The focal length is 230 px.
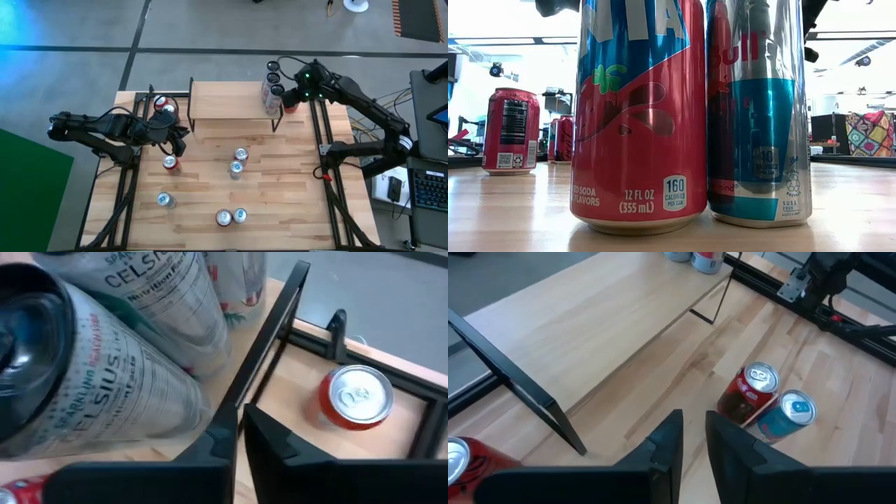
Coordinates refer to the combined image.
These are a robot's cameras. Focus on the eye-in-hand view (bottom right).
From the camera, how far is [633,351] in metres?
0.30

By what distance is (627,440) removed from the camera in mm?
379

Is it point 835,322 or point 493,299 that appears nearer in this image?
point 835,322

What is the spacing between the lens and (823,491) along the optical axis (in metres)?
0.04

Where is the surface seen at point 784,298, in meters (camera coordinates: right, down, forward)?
(0.301, -0.223, 0.613)

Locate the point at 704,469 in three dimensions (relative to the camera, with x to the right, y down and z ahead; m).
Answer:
(0.052, 0.147, 0.372)

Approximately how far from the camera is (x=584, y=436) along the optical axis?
373 mm

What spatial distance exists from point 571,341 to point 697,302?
205 mm

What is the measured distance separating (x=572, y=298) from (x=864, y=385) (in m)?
0.63

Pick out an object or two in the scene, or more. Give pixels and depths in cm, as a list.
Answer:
- blue can (781,419): 30.3 cm

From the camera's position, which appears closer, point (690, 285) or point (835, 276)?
point (690, 285)

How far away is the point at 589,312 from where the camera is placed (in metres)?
0.32

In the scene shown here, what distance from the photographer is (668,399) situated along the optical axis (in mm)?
430

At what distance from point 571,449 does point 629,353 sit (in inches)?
7.52

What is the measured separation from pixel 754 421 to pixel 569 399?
0.28 m

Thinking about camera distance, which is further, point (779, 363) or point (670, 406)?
point (779, 363)

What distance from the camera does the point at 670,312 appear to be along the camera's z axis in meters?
0.34

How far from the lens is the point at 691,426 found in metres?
0.41
